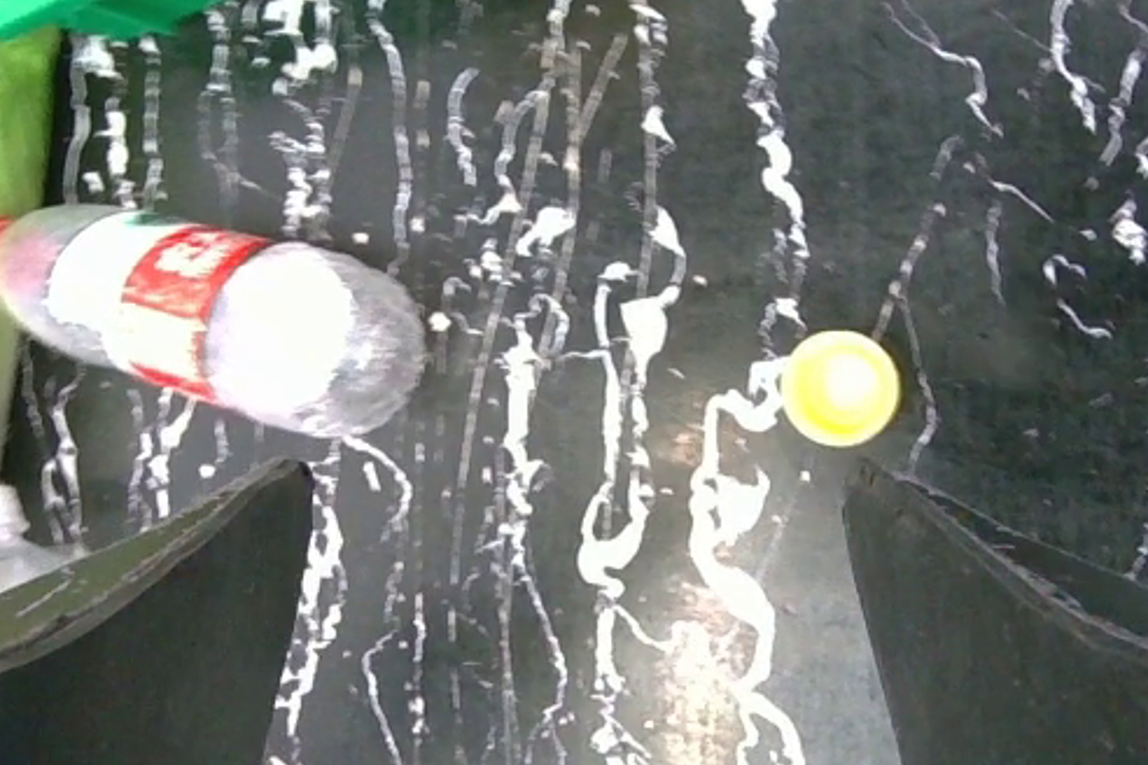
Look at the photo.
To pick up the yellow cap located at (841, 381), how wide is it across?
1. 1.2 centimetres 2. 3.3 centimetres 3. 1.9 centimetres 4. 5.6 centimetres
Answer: 2
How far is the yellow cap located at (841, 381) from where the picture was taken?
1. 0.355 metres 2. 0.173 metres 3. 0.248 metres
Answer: 3
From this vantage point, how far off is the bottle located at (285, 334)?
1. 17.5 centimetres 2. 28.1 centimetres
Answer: 2
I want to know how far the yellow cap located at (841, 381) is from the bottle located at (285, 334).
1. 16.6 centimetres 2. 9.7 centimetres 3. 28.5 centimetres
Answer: 1
